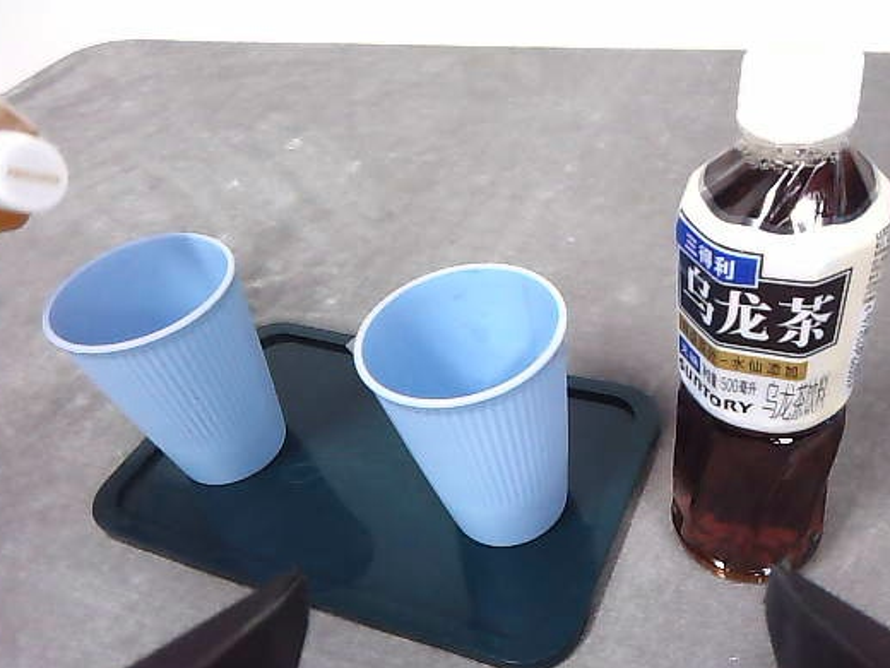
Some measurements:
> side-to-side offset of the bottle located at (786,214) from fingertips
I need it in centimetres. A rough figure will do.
About 7 centimetres to the right, I think.
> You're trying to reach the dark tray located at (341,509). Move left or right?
Left, judging by the image.
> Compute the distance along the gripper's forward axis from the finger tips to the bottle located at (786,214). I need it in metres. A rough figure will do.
The bottle located at (786,214) is 0.10 metres ahead.
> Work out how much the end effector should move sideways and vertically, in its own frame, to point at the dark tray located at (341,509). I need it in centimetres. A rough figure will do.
Move the gripper 9 centimetres to the left and 11 centimetres down.
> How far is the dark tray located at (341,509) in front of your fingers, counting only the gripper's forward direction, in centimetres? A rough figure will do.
Looks like 23 centimetres.
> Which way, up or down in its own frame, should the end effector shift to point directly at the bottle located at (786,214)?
In gripper coordinates, the vertical direction toward the bottle located at (786,214) is up.
